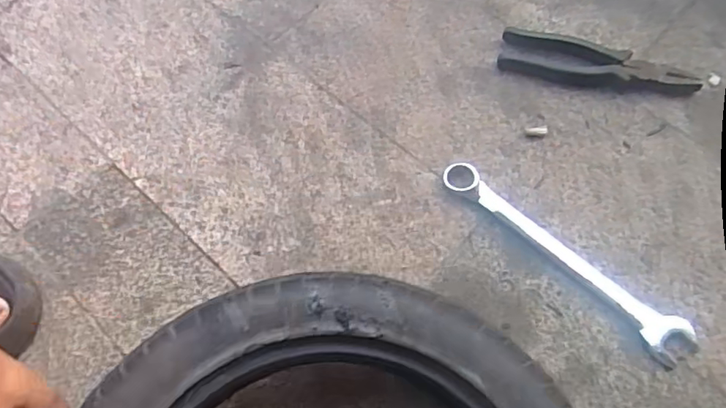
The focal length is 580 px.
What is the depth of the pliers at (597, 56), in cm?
59.9
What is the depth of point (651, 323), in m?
0.51
